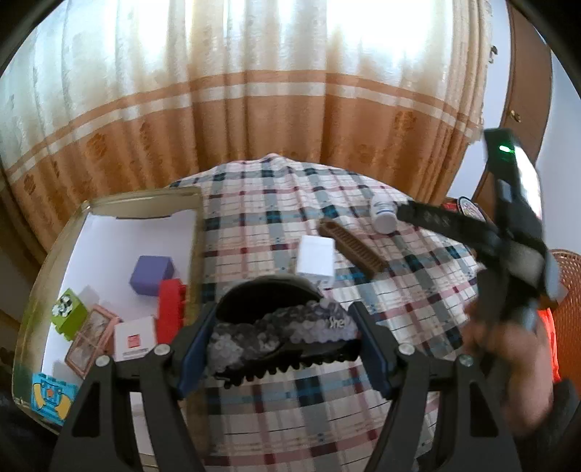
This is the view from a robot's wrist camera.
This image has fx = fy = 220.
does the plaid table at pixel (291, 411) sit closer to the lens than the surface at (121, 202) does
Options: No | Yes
Yes
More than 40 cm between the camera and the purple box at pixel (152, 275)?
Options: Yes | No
No
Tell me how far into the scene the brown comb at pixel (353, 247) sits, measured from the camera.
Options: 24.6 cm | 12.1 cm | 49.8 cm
24.6 cm
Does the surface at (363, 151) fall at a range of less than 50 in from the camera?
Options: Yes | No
Yes
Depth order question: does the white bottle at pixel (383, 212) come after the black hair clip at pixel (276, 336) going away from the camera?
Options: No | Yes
Yes
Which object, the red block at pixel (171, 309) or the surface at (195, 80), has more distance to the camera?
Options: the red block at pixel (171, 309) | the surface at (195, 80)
the surface at (195, 80)
